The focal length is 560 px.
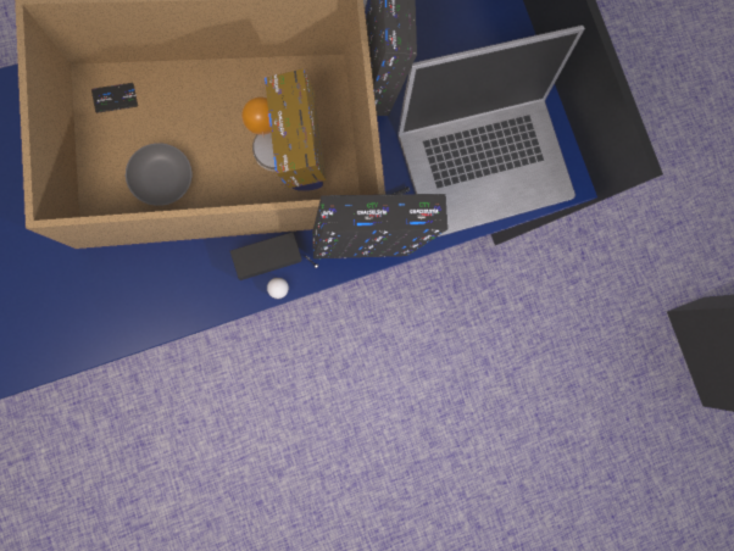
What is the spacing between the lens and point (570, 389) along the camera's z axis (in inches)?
76.66

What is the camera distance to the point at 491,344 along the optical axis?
192.5cm

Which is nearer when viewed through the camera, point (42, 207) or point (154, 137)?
point (42, 207)

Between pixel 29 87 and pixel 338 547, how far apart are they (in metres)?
1.522

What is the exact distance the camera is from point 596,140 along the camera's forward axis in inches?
48.86

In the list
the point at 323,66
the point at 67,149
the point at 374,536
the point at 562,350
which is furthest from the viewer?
the point at 562,350

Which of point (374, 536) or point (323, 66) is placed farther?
point (374, 536)

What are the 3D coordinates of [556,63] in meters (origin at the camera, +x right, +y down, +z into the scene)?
(0.397, -0.444, 1.178)

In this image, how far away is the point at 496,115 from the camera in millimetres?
1280

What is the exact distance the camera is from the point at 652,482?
195.4 centimetres

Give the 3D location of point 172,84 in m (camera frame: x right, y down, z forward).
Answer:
(-0.413, -0.406, 1.193)

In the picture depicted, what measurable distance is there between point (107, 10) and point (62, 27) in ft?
0.353

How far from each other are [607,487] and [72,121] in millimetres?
1925

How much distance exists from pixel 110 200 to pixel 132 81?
0.260 m

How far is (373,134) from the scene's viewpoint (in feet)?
3.336

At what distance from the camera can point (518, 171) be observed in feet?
4.176

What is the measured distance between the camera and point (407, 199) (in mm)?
911

